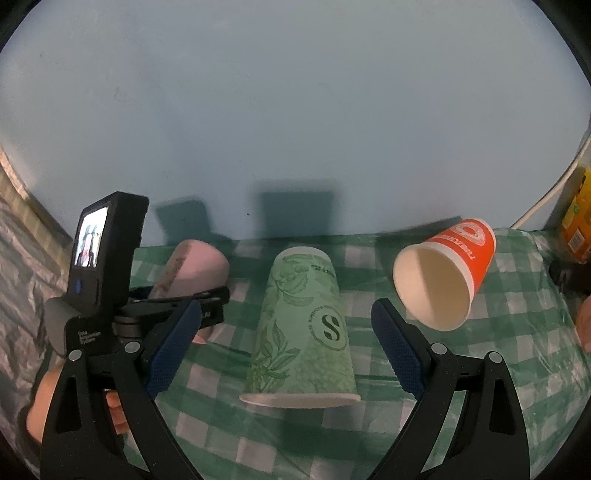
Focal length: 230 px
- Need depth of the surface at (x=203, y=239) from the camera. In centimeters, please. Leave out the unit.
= 31.2
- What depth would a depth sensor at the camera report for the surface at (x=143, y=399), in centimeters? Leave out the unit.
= 4.3
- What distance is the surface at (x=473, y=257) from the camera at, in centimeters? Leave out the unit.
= 13.9
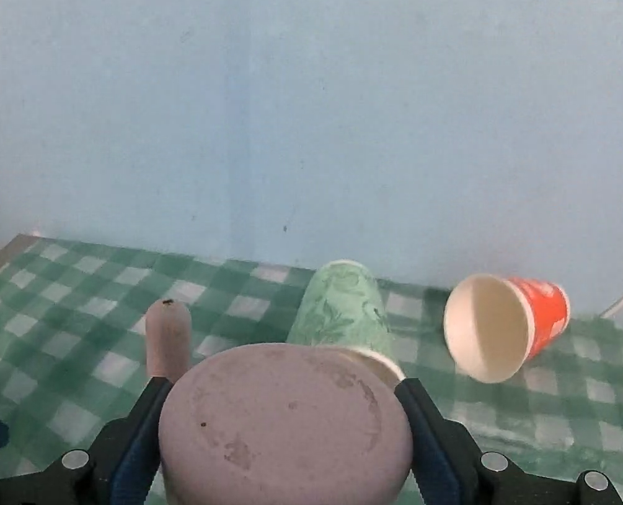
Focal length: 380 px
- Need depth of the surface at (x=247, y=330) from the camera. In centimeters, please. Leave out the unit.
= 31.5
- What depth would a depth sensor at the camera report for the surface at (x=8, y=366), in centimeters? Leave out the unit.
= 24.6
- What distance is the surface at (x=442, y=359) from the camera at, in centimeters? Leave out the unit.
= 29.7
